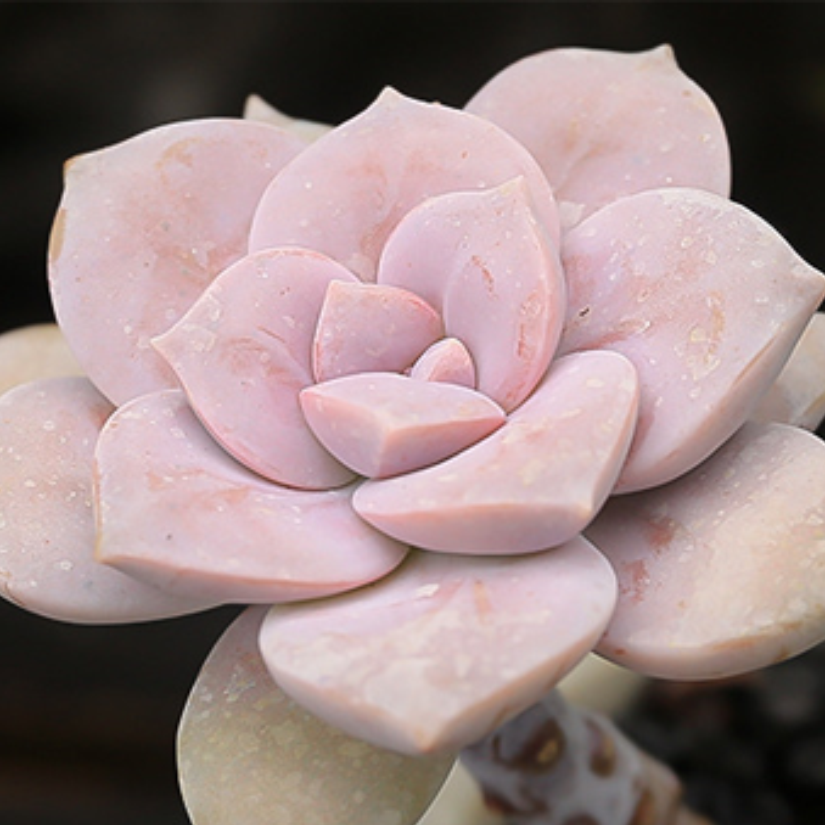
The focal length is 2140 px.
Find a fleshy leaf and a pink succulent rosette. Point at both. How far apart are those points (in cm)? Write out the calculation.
Fleshy leaf: pixel (441, 643), depth ≈ 17.0 cm
Pink succulent rosette: pixel (414, 422), depth ≈ 17.9 cm
Offset across the image ≈ 1.8 cm
Depth offset = 17.9 − 17.0 = 0.9 cm
Straight-line distance = √(offset across the image² + depth offset²) = √(1.8² + 0.9²) = 2.0 cm
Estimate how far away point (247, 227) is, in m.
0.20
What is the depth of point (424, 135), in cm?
19.5
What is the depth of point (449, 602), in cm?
17.5
